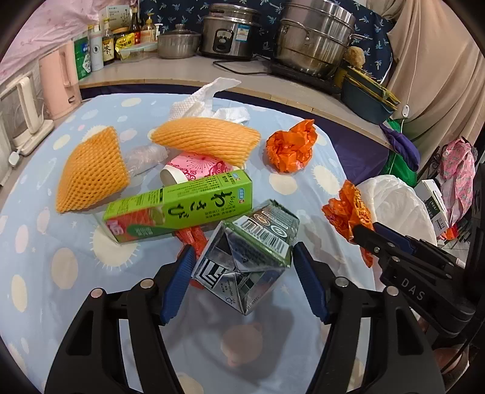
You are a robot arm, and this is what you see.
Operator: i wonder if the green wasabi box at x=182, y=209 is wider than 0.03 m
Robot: Yes.
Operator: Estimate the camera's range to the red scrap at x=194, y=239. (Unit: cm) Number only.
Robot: 17.5
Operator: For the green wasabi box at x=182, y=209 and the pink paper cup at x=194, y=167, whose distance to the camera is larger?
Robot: pink paper cup
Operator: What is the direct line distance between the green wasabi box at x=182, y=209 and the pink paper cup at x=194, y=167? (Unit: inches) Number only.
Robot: 2.3
